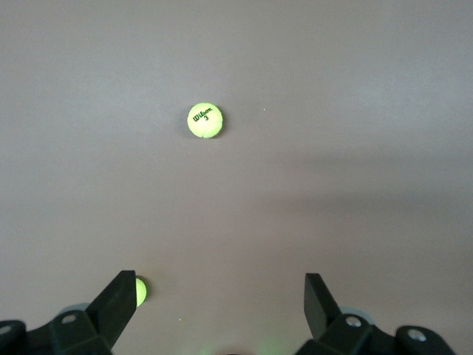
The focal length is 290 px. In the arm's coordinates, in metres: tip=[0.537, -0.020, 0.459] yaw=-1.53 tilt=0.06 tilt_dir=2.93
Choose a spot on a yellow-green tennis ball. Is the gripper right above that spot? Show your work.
Yellow-green tennis ball: at (204, 118)
Going straight down, the gripper lands at: (237, 177)
Error right in the image: about -0.058 m
Error up in the image: about 0.123 m
Image right, in the arm's axes = (cos(yaw), sin(yaw)) = (cos(-1.53), sin(-1.53)) = (0.041, -0.999)
Image up, in the arm's axes = (-sin(yaw), cos(yaw)) = (0.999, 0.041)
Move = error right * image right + error up * image up = -0.058 * (0.041, -0.999) + 0.123 * (0.999, 0.041) = (0.120, 0.063) m
Target = tip + move = (0.537, -0.020) + (0.120, 0.063) = (0.657, 0.043) m
Distance to move = sqrt(0.120^2 + 0.063^2) = 0.136 m
Lined up (within 0.02 m)? 0.136 >= 0.02, so no
